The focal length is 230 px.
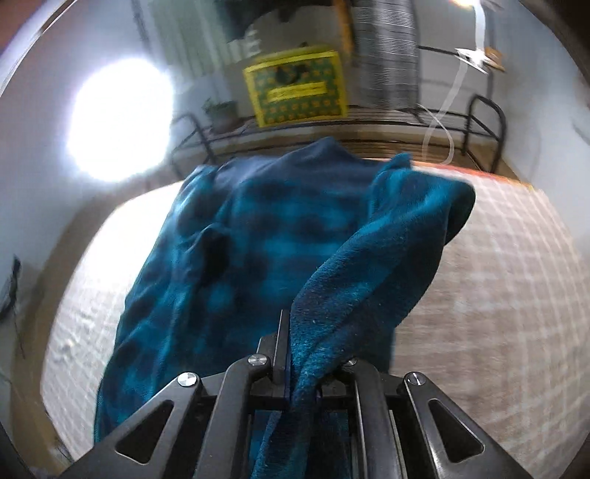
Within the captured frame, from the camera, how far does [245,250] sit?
252 millimetres

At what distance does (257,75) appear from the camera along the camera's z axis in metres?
0.616

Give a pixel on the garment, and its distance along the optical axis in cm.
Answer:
(266, 240), 25.8 cm

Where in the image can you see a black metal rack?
(487, 122)

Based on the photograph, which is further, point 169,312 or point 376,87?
point 376,87

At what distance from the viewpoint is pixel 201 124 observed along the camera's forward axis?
3.053 feet

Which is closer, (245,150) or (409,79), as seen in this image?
(409,79)

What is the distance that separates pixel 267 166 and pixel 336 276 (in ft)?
0.890

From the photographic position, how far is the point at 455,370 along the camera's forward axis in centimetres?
14.2

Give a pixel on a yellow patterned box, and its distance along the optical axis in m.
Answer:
(295, 88), 0.646 m

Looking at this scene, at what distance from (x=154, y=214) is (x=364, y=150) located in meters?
0.942

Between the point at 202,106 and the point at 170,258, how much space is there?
3.089 ft

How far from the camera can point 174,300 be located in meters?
0.214

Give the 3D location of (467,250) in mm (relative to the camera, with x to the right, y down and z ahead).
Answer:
(209, -5, 222)

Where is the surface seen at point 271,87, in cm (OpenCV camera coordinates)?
(-8.9, -59.4, 65.1)

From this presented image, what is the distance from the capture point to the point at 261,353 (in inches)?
3.38

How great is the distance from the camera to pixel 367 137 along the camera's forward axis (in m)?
1.053

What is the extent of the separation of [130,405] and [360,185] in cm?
37.8

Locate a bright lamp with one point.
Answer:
(118, 118)

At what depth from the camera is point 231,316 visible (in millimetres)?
211

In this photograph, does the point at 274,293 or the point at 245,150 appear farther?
the point at 245,150
